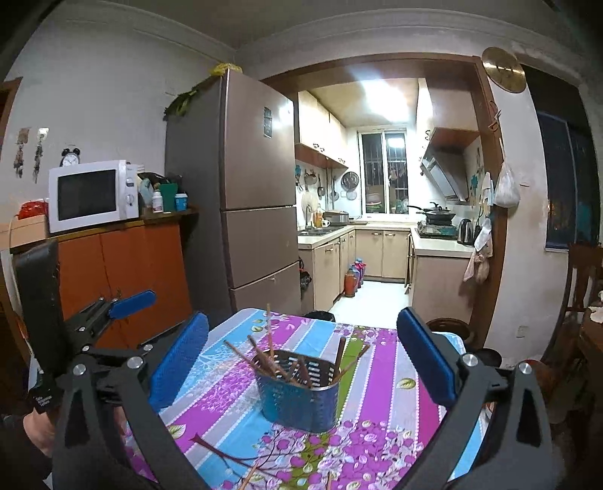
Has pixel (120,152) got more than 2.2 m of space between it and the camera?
Nope
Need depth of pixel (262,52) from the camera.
1.39 m
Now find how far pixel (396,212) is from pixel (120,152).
3.53 m
